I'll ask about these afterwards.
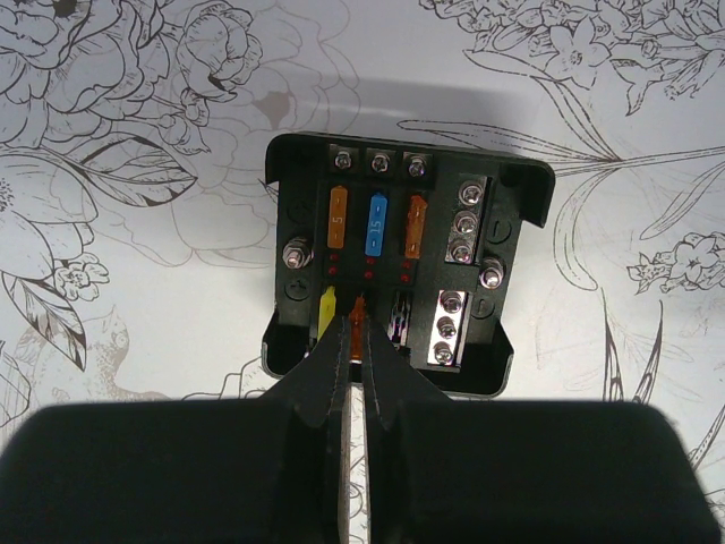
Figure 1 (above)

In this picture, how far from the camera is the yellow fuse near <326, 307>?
I'd estimate 15.4 cm.

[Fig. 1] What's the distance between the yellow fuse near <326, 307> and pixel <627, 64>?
It's about 13.4 cm.

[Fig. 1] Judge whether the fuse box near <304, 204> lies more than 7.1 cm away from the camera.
yes

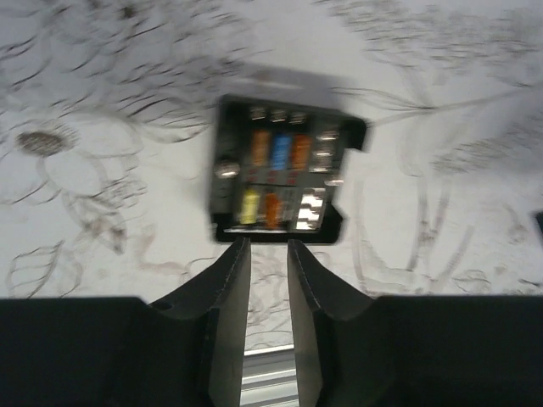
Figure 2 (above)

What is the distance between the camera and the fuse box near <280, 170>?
19.8 cm.

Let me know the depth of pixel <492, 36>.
The camera is 22.5 cm from pixel <492, 36>.

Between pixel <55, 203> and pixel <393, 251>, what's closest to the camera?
It looks like pixel <55, 203> is nearer.

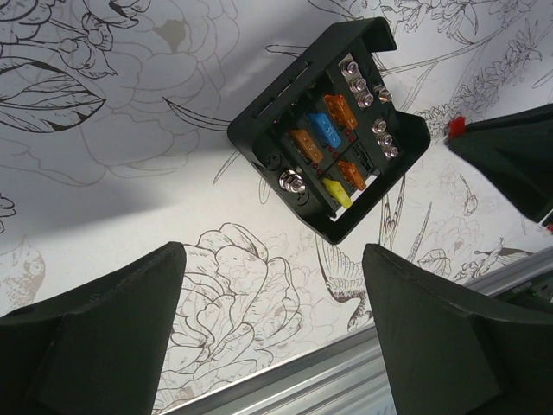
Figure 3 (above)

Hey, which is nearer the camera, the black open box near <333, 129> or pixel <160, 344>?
Pixel <160, 344> is the nearer one.

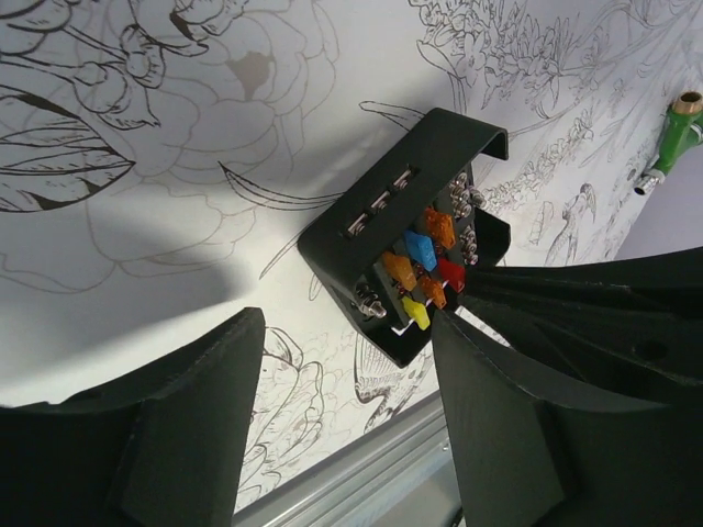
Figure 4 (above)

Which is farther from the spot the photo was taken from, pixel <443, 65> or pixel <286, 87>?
Pixel <443, 65>, it's more distant.

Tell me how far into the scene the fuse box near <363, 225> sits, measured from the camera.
That's 15.9 cm.

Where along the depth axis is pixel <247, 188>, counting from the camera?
That's 13.8 cm.

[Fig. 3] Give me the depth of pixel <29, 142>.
I'd estimate 13.5 cm.

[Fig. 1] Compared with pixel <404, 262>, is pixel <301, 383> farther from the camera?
no

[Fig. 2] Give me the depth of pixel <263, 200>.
20.5 cm or so.

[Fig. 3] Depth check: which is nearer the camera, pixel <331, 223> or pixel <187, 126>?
Pixel <187, 126> is closer.

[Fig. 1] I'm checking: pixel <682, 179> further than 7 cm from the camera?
yes

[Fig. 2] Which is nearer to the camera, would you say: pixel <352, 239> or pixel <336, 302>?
It's pixel <336, 302>.

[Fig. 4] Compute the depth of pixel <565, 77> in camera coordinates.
I'd say 24.9 cm.

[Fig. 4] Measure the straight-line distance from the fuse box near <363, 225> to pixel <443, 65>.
Best guess: 7.5 cm.

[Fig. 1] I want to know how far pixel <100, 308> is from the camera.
About 18.9 cm.

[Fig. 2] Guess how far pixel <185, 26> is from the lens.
It's about 17.8 cm away.

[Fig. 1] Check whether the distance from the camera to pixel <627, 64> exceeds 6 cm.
yes

